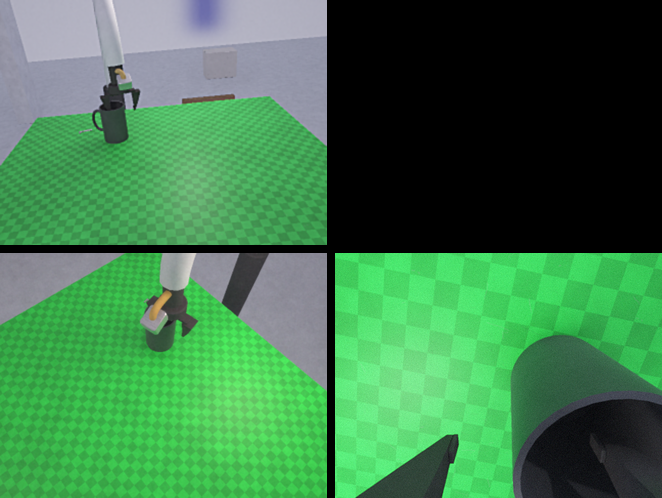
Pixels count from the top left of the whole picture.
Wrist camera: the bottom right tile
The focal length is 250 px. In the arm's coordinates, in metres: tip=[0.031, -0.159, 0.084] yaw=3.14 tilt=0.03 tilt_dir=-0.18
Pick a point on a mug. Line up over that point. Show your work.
Mug: at (565, 445)
Where the gripper would land: (517, 382)
Offset right in the image ≈ 0.032 m
Offset up in the image ≈ -0.036 m
Image right, in the arm's axes = (cos(yaw), sin(yaw)) = (cos(3.14), sin(3.14)) = (-1.000, 0.002)
Image up, in the arm's axes = (-sin(yaw), cos(yaw)) = (-0.002, -1.000)
Move = offset right × image right + offset up × image up = 0.032 × (-1.000, 0.002) + (-0.036) × (-0.002, -1.000) = (-0.032, 0.036) m
Target = tip + move = (0.031, -0.159) + (-0.032, 0.036) = (-0.001, -0.123) m
Length of the move = √((-0.032)² + 0.036²) = 0.048 m
Lined up before moving (within 0.02 m)? 0.048 ≥ 0.02, so no
